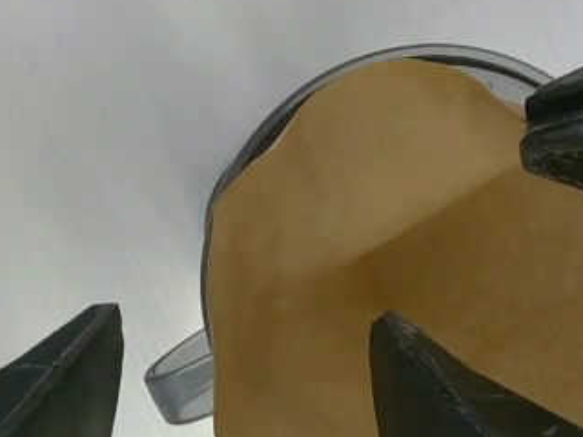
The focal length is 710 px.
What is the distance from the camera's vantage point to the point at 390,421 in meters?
0.129

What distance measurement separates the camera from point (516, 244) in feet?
0.603

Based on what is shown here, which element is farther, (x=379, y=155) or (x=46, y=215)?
(x=46, y=215)

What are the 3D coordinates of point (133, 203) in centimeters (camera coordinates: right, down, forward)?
(-8.0, -0.8, 35.4)

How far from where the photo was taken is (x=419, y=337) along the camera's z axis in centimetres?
12.6

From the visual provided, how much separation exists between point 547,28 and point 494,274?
240mm

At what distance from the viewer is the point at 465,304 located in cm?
19.2

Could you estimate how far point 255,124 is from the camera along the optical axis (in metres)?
0.363

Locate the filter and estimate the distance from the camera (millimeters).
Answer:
(465, 274), 191 millimeters

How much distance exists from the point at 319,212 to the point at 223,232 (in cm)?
2.5

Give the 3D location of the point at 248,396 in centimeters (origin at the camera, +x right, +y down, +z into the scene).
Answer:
(-1.0, 3.9, 15.6)

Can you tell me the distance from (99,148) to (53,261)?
0.200 ft

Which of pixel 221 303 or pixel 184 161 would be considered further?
pixel 184 161

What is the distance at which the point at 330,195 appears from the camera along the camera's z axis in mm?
161

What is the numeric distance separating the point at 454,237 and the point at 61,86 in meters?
0.232

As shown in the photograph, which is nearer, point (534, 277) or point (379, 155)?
point (379, 155)

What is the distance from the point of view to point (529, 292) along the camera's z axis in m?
0.184

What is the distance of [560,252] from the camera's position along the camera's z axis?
0.588 feet
